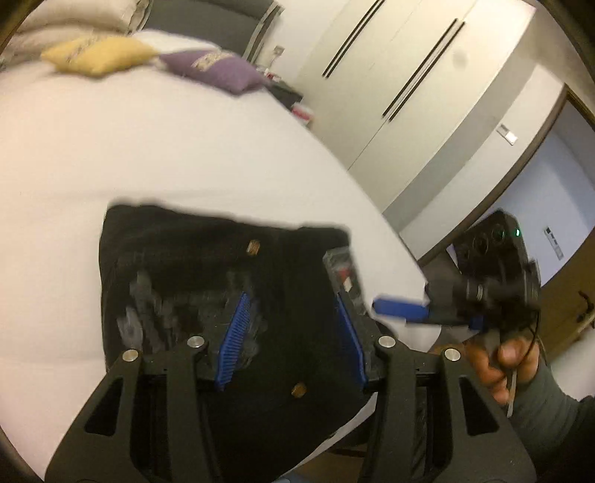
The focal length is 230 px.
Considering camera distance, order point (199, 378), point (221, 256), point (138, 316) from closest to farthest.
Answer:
1. point (199, 378)
2. point (138, 316)
3. point (221, 256)

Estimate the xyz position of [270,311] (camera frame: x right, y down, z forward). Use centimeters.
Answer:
(-1.9, 6.5, 21.4)

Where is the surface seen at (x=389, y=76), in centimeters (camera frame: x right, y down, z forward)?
(79.8, -135.1, 138.0)

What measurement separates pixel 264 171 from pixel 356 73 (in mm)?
1869

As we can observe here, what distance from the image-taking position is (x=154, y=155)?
1.053 ft

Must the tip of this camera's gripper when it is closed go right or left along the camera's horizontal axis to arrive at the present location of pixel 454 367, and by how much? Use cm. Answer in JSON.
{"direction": "right", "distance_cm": 5.7}

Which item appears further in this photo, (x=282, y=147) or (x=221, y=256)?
(x=282, y=147)

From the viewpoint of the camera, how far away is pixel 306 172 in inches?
22.36

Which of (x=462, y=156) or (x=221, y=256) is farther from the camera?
(x=462, y=156)

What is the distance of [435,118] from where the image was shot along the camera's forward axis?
1.274 metres

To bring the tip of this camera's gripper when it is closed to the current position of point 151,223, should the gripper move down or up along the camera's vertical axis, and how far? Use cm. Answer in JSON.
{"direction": "up", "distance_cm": 5.5}

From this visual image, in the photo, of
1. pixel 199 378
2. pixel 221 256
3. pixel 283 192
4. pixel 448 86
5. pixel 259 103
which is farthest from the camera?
pixel 448 86

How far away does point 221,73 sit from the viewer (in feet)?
2.154

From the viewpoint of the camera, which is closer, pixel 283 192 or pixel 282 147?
pixel 283 192

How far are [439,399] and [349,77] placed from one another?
226.0cm

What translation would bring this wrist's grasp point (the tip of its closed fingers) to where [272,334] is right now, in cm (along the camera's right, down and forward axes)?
(-1.7, 4.8, 6.8)

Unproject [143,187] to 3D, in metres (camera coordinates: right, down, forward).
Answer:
(-0.207, -0.078, 0.270)

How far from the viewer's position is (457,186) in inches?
64.27

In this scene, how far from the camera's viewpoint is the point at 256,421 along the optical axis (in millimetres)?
138

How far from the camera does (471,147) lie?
140.3cm

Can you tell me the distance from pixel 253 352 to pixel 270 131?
2.101 feet

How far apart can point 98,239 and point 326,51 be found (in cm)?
253.2

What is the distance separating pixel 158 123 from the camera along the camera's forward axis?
387mm

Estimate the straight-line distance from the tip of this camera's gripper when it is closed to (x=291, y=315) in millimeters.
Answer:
97

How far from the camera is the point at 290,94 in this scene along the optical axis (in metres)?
1.741

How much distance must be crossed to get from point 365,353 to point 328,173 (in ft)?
2.088

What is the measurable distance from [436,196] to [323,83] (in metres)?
1.515
